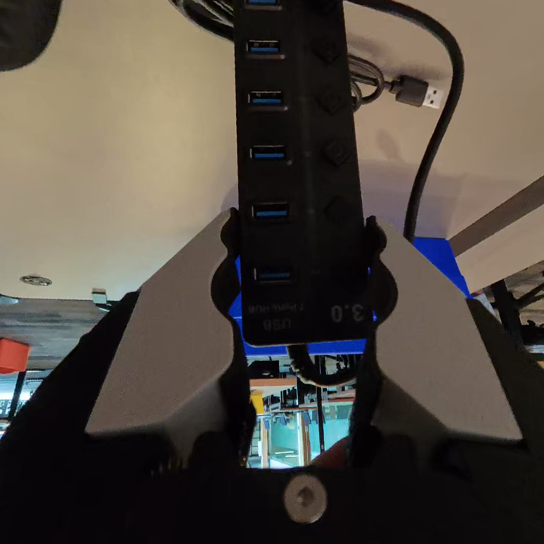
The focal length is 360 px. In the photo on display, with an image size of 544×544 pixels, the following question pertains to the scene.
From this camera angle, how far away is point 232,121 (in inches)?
9.94

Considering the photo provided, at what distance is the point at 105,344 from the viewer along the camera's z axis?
82 millimetres

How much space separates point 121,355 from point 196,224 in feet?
1.05

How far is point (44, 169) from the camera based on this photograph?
0.30 metres

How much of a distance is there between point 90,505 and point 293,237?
0.09 metres

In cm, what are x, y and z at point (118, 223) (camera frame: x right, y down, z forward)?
(-15.5, -5.3, 38.2)

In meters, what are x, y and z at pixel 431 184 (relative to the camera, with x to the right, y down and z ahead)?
(0.152, -0.085, 0.321)

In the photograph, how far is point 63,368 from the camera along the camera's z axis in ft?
0.25

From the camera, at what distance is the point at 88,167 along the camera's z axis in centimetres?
29.9

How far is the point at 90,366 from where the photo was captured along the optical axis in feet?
0.26

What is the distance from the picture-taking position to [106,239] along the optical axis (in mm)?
413

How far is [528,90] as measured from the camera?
0.22 meters

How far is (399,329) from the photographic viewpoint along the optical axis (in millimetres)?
80

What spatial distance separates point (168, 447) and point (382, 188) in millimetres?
310

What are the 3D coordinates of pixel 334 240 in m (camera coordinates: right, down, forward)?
(0.023, -0.012, 0.126)
